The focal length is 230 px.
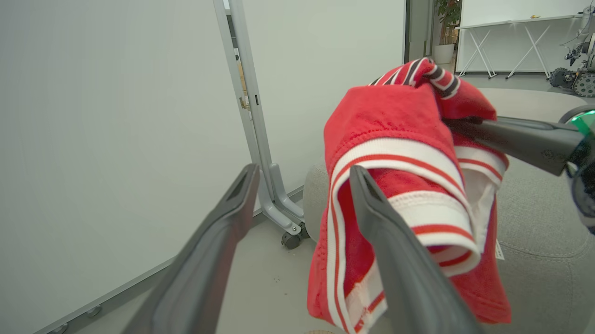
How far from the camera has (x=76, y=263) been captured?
0.541 metres

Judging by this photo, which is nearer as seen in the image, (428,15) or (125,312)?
(125,312)

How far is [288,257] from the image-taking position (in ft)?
2.415

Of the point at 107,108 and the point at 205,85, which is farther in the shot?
the point at 205,85

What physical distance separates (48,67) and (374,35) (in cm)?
113.2

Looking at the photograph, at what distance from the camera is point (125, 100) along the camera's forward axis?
0.533m

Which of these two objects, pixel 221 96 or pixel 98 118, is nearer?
pixel 98 118

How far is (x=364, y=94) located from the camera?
13.0 centimetres

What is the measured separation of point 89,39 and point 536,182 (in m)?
0.907

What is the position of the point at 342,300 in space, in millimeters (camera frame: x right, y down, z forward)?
(22, 70, 111)

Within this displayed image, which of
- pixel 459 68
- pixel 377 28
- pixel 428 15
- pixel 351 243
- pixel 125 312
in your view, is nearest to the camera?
pixel 351 243

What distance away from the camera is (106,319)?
1.992 feet

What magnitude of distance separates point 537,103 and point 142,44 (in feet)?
3.916

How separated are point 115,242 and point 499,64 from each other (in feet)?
14.043

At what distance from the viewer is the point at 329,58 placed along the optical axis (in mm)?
908

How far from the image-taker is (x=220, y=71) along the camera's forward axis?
0.662m

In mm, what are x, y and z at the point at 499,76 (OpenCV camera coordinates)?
(2754, -1145, 3007)

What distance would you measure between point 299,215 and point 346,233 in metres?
0.726

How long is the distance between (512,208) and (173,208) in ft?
2.535

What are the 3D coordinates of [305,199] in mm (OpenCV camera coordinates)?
(21, 108, 620)

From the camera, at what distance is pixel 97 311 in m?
0.630

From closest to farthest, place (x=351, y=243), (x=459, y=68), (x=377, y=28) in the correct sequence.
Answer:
(x=351, y=243), (x=377, y=28), (x=459, y=68)

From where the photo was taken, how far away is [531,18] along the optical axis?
2499mm
